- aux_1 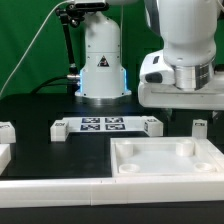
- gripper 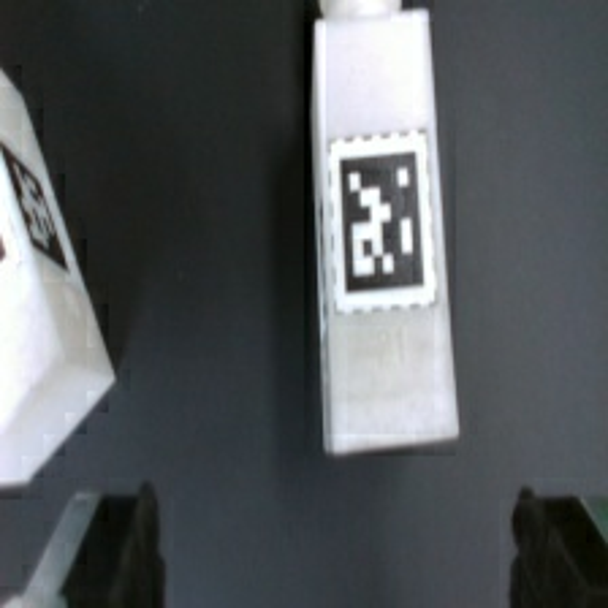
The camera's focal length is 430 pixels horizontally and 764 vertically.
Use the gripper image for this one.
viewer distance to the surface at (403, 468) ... 13 cm
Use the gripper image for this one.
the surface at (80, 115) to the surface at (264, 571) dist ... 11 cm
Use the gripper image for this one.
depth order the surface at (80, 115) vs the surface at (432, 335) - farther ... the surface at (80, 115)
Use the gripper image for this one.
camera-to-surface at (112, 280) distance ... 14 cm
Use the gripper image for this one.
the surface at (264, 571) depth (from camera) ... 13 cm
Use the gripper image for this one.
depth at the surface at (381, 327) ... 11 cm
